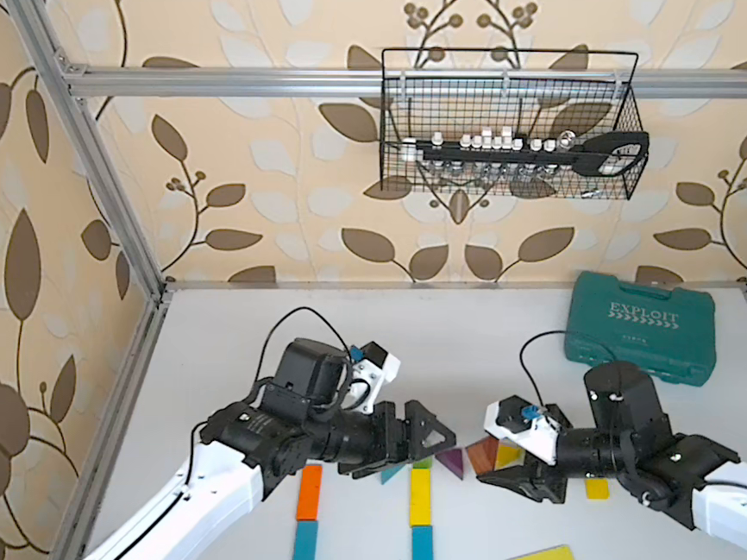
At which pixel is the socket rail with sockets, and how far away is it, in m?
(494, 152), 0.836 m
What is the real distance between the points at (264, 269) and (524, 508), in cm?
73.7
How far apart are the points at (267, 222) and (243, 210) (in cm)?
4.6
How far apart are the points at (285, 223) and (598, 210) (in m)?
0.561
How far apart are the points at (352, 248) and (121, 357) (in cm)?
47.7
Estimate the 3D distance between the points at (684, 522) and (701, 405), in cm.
52.4
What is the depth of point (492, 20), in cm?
88.4
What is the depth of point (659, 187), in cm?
108.7
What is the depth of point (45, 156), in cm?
93.3
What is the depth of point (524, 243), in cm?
119.3
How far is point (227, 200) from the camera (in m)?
1.111
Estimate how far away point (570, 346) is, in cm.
109.9
